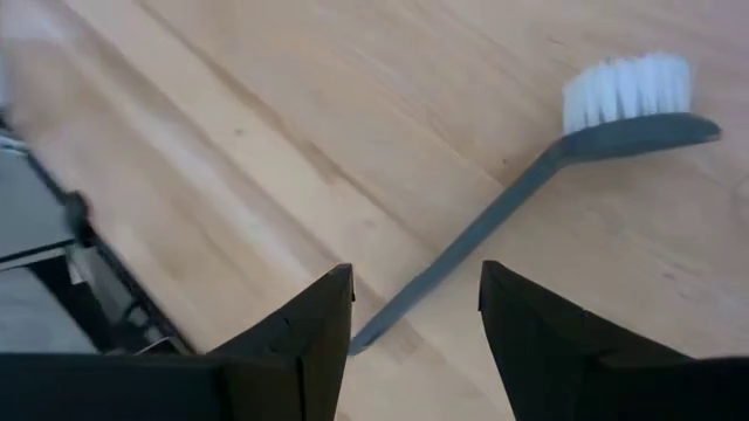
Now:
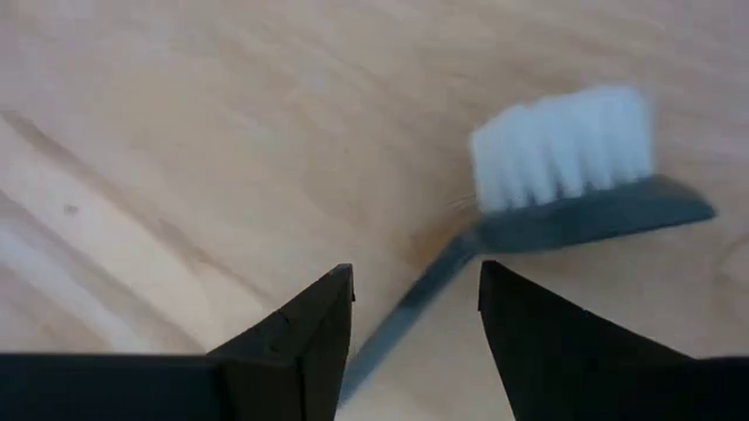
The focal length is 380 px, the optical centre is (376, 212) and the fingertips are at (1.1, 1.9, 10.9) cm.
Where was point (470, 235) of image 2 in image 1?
[554, 150]
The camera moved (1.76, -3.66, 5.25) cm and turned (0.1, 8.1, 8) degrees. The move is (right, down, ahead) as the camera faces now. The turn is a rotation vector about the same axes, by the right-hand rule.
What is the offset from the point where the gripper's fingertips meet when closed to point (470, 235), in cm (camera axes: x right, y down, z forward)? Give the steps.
In image 1: (554, 150)
Lens distortion: small
Corrected for the turn = (554, 150) rotated by (-0.1, -8.1, -8) degrees = (483, 135)
Parallax in y = 135 - 235 = -100 px
Pixels from centre = 135 - 212 = -77 px
Depth = (focal length · move down - pixels from centre · move ahead) / parallax = (380 · (-3.66) - (-77) · 5.25) / (-100) = (-1390.8 - (-404.25)) / (-100) = -986.55 / (-100) = 9.9 cm
Right of the camera = (x - centre x) · depth / focal length = (470 - 376) · 9.9 / 380 = 2.4 cm
Down from the camera = (y - centre y) · depth / focal length = (235 - 212) · 9.9 / 380 = 0.6 cm
Offset = (right, down, depth) - fingertips = (2.4, 0.6, 9.9) - (1.1, 1.9, 10.9) = (1.3, -1.3, -1.0) cm
If I closed now, would that point be between the fingertips? maybe
